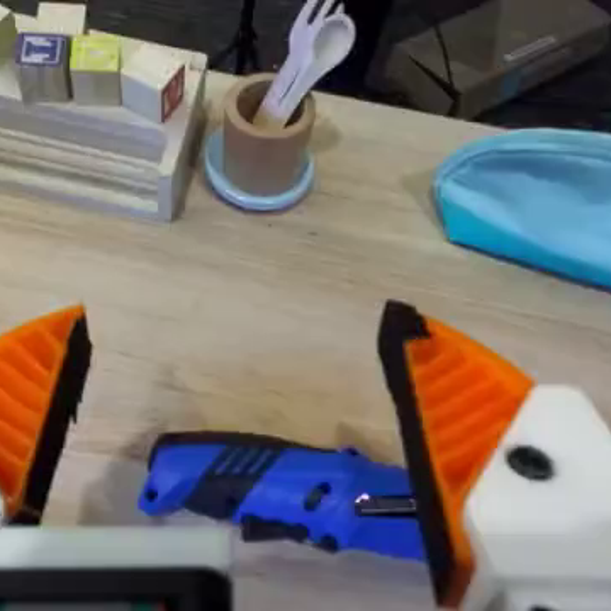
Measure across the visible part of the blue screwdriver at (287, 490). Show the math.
Physical size ≈ 4.7 cm
Edges: (281, 538), (294, 444)
Size in pixels = √((294 − 281)² + (538 − 444)²) = 95 px
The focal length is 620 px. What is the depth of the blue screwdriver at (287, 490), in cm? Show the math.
Depth = focal length × physical size ÷ size in pixels = 620 × 4.7 ÷ 95 = 30.7 cm
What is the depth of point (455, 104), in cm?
160.0
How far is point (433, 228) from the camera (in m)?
0.446
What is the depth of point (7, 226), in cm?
41.5
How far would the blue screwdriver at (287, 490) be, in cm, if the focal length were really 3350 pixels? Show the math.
Depth = focal length × physical size ÷ size in pixels = 3350 × 4.7 ÷ 95 = 165.7 cm
